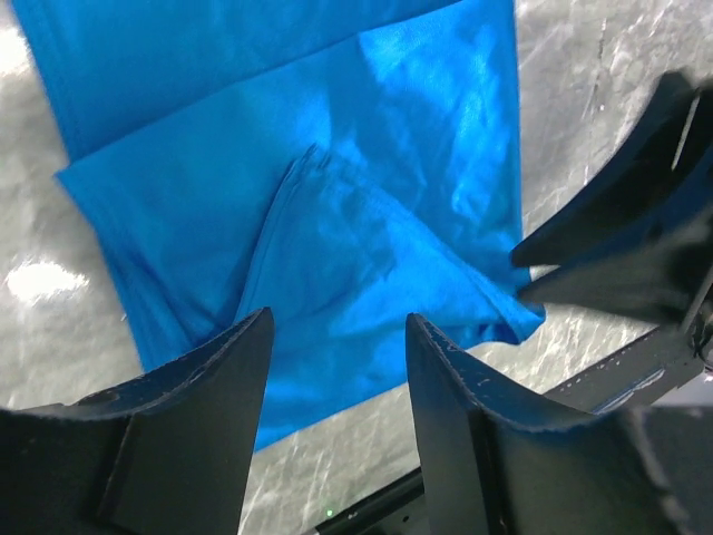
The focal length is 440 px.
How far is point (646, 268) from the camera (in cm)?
20.3
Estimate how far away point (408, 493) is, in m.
0.354
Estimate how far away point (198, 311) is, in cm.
21.6
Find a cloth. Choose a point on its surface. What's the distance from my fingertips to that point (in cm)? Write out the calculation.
Where the fingertips would meet: at (337, 322), depth ≈ 14.9 cm
Cloth: at (392, 222), depth ≈ 25.7 cm
Forward = object depth - fingertip depth = 25.7 - 14.9 = 10.8 cm
Right of the fingertips ≈ 2.8 cm
Down from the fingertips ≈ -4.6 cm
Distance = sqrt(forward^2 + right^2 + down^2) = sqrt(10.8^2 + 2.8^2 + (-4.6)^2) = 12.1 cm
